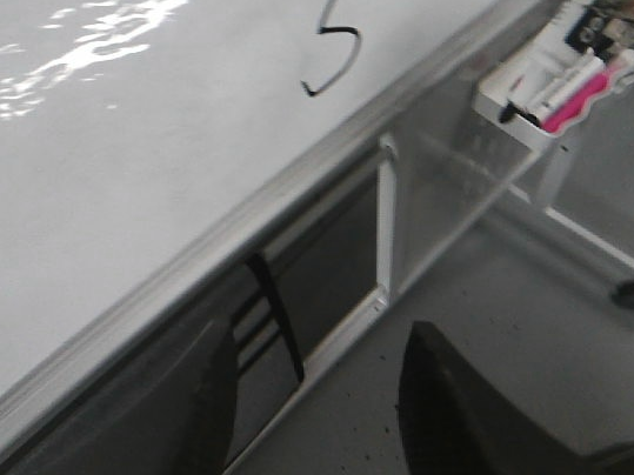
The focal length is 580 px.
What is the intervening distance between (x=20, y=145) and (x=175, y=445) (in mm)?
203

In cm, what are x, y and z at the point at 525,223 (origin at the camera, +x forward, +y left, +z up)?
(121.2, -43.4, 2.9)

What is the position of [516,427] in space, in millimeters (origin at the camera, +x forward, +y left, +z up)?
(79, -26, -25)

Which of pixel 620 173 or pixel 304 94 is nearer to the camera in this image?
pixel 304 94

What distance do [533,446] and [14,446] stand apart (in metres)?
0.253

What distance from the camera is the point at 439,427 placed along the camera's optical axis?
0.090 m

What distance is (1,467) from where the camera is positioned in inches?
10.75

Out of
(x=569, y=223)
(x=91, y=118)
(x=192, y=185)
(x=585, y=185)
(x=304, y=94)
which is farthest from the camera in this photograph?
(x=585, y=185)

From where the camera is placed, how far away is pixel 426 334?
10.7 cm

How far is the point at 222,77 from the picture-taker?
0.274 meters

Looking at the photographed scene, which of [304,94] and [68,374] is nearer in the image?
[68,374]

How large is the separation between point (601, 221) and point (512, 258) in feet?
0.689

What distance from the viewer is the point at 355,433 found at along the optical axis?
1.034m

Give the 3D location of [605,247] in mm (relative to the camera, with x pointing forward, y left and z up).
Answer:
(1107, -546, -18)

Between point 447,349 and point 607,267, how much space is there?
1.188 meters

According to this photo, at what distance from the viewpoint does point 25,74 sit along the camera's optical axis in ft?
0.760

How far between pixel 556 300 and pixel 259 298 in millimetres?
874

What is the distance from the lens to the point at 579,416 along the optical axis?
3.341 feet

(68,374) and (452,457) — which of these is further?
(68,374)

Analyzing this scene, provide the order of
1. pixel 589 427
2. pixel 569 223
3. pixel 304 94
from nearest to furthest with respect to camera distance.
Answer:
pixel 304 94 < pixel 589 427 < pixel 569 223

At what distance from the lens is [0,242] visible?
239 mm

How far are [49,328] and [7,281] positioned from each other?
27 millimetres

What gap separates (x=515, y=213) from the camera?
1213mm
